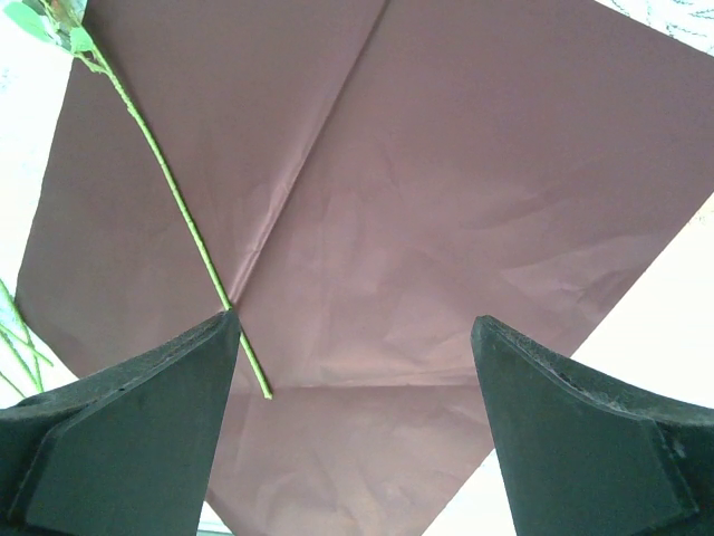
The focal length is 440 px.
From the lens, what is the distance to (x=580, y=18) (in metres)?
0.28

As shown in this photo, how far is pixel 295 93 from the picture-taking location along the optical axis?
36.0 cm

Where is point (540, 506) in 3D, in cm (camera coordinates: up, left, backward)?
(-5.2, -3.9, -9.3)

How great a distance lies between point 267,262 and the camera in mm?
402

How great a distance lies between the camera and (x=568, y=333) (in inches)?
12.70

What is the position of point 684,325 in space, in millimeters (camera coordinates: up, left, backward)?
(-40, -221, -295)

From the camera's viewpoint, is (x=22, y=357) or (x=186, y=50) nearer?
(x=186, y=50)

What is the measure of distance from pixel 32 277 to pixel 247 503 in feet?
1.21

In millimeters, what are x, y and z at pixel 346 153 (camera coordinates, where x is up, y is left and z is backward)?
(91, 10, -355)

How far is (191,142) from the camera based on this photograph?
40.5 centimetres

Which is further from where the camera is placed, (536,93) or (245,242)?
(245,242)

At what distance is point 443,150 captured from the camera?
32.8cm

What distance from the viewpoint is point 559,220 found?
0.31 metres

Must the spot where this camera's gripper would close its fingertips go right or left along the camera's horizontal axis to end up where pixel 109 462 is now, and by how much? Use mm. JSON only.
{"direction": "left", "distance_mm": 40}

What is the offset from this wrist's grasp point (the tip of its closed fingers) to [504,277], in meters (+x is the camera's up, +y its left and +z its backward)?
(0.011, -0.112, -0.181)

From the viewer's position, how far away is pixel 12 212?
51.3cm

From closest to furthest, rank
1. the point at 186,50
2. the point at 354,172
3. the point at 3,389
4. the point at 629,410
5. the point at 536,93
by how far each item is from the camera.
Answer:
the point at 629,410 → the point at 536,93 → the point at 354,172 → the point at 186,50 → the point at 3,389

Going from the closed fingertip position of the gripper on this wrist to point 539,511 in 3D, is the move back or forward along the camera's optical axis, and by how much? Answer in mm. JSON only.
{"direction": "back", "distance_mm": 55}

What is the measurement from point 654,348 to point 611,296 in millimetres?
46

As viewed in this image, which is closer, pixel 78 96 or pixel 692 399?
pixel 692 399

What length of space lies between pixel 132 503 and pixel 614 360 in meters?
0.33

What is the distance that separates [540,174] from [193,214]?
0.31m

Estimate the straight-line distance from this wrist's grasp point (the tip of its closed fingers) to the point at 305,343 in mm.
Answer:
265

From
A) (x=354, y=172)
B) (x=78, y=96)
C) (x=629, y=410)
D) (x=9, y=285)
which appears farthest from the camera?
(x=9, y=285)

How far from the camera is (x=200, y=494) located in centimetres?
11.5

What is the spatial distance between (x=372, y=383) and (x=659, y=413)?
0.33 metres

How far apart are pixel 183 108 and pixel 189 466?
372mm
